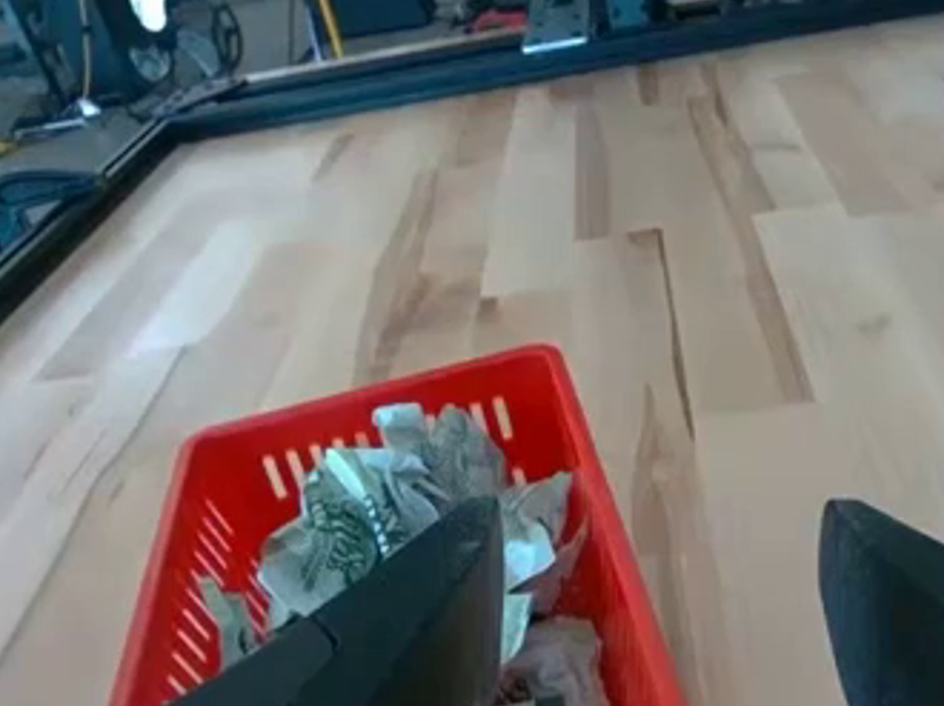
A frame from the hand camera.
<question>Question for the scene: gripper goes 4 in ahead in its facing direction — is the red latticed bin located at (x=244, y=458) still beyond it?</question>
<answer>Yes</answer>
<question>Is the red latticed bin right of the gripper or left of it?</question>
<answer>left</answer>
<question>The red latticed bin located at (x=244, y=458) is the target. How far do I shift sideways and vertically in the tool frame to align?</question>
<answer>3.9 in to the left, then 1.9 in down</answer>
